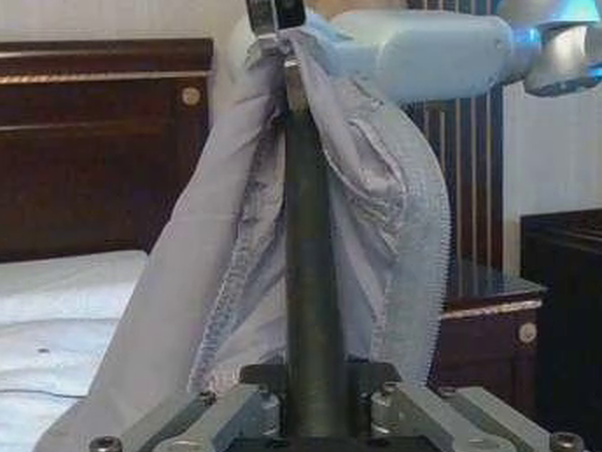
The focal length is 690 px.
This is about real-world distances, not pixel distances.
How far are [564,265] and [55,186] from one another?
4.525 feet

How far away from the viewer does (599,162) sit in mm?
2193

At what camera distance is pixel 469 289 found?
5.137 ft

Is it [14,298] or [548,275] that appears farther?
[548,275]

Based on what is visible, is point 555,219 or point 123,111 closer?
point 123,111

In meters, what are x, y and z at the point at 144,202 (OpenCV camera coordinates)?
(-0.402, -0.061, 1.750)

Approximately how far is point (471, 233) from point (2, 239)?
130.7 cm

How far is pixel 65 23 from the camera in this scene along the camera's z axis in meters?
1.692

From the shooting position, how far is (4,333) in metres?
1.023

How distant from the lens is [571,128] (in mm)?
2147

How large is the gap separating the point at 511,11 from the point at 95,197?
128.8 centimetres

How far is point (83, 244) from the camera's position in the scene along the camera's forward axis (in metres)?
1.722

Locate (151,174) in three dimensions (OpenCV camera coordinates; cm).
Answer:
(-38.3, -13.2, 174.4)

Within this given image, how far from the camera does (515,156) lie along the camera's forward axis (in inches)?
82.77

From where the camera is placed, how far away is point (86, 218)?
171.6 centimetres

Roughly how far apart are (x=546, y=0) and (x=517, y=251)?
5.218ft

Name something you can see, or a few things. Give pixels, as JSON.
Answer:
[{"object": "clothes", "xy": [221, 246]}]

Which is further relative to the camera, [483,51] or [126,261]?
[126,261]
